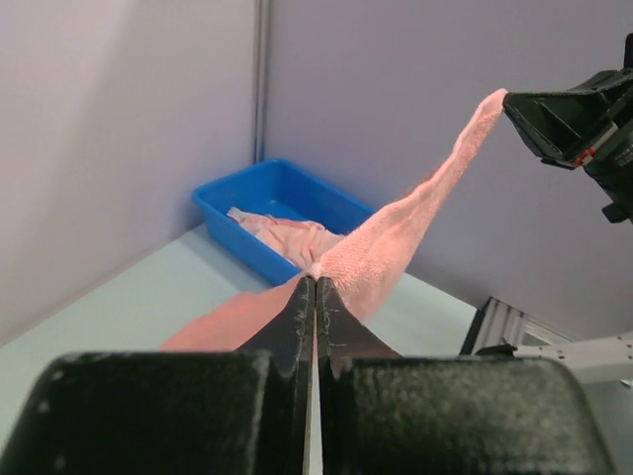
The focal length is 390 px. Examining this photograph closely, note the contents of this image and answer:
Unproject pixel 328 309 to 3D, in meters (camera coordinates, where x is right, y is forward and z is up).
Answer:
(0.003, 0.108, -0.020)

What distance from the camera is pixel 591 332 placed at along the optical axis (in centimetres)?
86.7

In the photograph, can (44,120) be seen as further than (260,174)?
No

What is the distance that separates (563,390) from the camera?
3.2cm

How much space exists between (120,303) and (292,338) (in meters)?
0.811

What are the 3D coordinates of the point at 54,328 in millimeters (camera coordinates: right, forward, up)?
(-494, 718, -171)

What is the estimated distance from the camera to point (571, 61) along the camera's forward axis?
0.646 meters

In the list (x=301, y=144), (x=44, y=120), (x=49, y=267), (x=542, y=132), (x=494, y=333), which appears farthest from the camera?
(x=301, y=144)

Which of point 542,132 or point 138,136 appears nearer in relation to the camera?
point 542,132

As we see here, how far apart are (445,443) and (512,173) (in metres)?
0.856

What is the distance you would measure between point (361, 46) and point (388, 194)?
34.3 cm

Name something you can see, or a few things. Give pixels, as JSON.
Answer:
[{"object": "pink towel", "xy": [396, 242]}]

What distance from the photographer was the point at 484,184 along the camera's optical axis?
32.45 inches

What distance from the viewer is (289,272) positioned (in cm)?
79.3

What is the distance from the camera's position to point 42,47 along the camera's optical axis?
541 mm

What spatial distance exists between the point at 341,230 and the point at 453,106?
0.413 meters

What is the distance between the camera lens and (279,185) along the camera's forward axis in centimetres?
112.2

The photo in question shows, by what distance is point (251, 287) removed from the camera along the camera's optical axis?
34.44 inches
